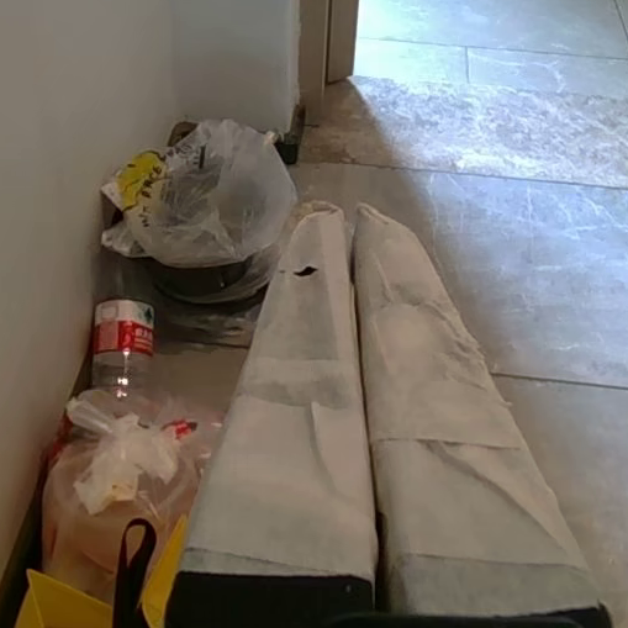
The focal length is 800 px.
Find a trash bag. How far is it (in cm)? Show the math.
Location: (201, 193)
Edges: (105, 194), (295, 194)
Apparent size = 295 - 105 = 190 px
True size ≈ 20.6 cm
Depth = focal length * true size / apparent size = 800 * 20.6 / 190 = 86.7 cm
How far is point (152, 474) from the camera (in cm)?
68.1
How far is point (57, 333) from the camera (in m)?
0.786
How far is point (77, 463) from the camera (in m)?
0.695
